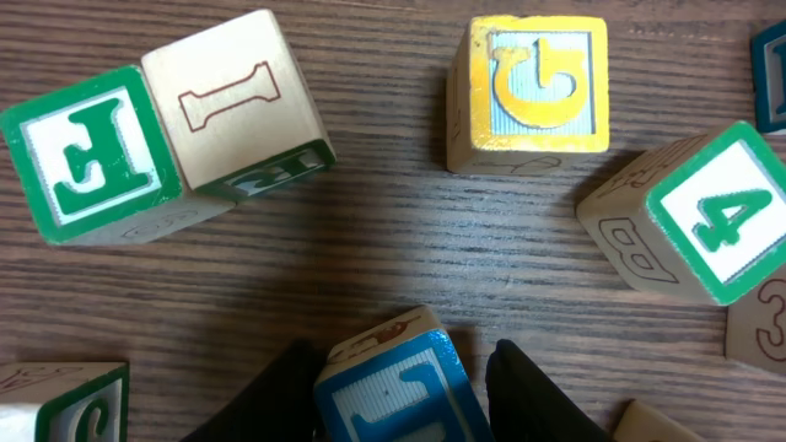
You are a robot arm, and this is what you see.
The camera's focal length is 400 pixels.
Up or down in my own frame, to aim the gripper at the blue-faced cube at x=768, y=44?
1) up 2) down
1
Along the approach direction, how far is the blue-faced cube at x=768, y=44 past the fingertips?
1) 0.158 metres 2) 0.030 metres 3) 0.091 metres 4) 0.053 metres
4
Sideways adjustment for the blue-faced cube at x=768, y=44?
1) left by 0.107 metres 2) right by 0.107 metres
2
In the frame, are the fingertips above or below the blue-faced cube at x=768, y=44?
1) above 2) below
2
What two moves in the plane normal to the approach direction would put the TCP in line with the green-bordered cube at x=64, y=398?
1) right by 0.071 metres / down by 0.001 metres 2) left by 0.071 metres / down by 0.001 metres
2
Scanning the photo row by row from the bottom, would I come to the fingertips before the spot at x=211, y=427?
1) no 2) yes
1
